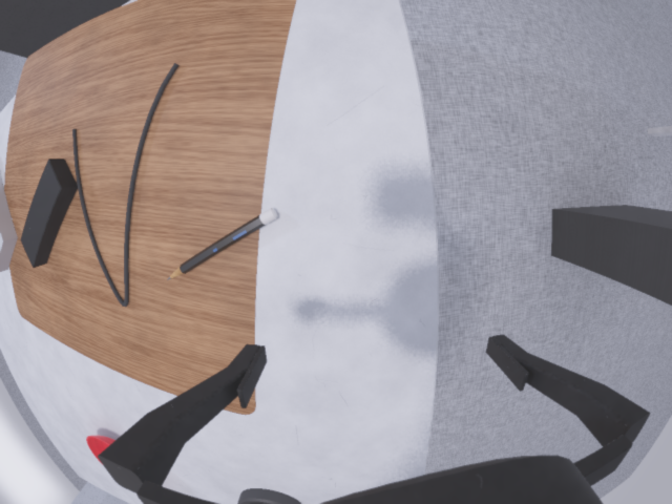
1. I'm trying to figure out if the spot at (381,483) or the pencil at (226,242) is closer to the camera. Which?
pencil at (226,242)
2. Find the distance between the pencil at (226,242) and the block at (47,210). Give it in mm. A rough figure will do. Leave out the unit.
212
3. camera-to-spot at (586,345) minus camera-to-block at (47,210) (mm)? A rough figure will do. Leave out the unit.
832
4. what's the real distance the spot at (326,442) to the spot at (57,332)
Give it in mm. A rough figure will do. Leave out the unit.
370
5. Which object has the greater depth, the spot at (57,332) or the spot at (492,387)?
spot at (492,387)
6. Camera-to-spot at (235,413) range (mm)? A rough figure will do. Leave out the unit.
230
